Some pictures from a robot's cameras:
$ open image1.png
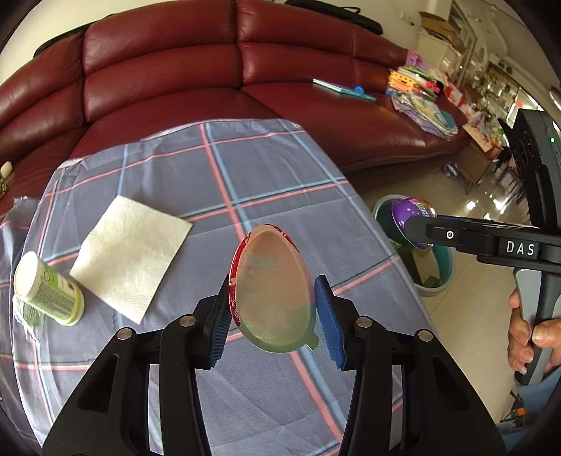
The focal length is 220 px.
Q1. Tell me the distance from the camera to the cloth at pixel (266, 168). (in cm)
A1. 33.4 centimeters.

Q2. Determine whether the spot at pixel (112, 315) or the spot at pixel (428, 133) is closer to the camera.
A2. The spot at pixel (112, 315).

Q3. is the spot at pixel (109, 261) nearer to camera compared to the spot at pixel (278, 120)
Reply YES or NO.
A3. YES.

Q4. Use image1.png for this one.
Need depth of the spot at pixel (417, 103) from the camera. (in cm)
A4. 81.5 centimeters.

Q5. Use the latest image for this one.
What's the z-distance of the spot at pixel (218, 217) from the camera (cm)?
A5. 26.5 centimeters.

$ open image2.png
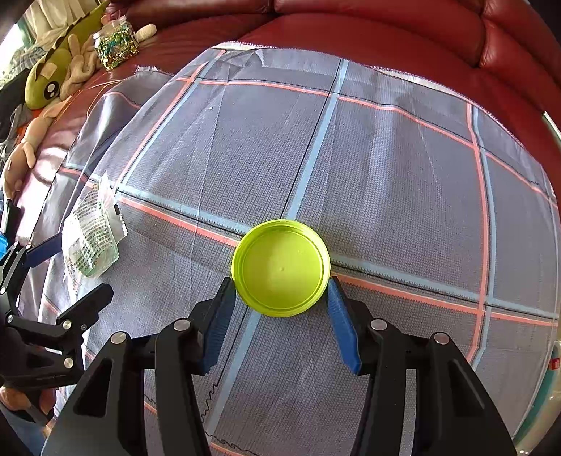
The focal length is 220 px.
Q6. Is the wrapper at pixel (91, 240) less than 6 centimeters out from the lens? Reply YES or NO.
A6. NO.

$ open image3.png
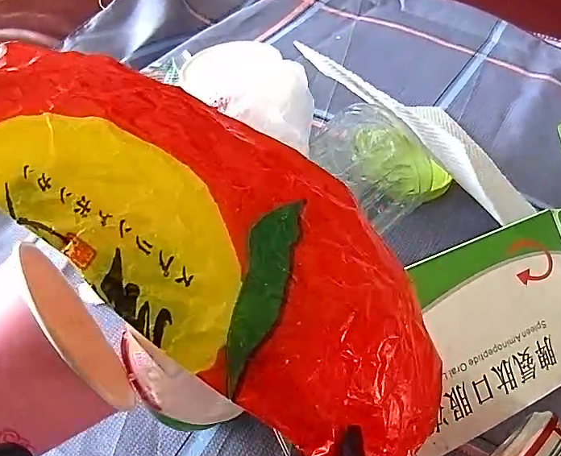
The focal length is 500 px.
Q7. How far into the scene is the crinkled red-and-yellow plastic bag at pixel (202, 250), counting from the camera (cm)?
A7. 10.2 centimeters.

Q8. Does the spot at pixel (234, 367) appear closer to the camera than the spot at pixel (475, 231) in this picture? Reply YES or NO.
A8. YES.

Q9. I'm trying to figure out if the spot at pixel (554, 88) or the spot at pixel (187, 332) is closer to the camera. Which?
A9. The spot at pixel (187, 332).

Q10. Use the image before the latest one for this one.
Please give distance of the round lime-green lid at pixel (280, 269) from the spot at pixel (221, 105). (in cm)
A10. 17.2 centimeters.

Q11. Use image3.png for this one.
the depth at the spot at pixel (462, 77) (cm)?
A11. 36.4 centimeters.

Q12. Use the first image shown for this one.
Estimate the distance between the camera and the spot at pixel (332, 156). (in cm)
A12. 57.7 centimeters.

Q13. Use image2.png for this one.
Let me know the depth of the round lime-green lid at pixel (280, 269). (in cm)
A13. 12.8 centimeters.

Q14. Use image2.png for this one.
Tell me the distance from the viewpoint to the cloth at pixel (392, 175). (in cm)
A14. 15.0 centimeters.

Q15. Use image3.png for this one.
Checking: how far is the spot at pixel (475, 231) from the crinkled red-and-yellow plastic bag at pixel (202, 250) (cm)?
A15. 20.5 centimeters.

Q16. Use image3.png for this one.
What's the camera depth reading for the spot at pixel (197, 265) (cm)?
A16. 10.2 centimeters.

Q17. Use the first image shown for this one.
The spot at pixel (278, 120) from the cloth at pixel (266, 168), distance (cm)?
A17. 18.0 centimeters.

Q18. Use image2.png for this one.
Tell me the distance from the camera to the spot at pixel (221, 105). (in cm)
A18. 19.4 centimeters.

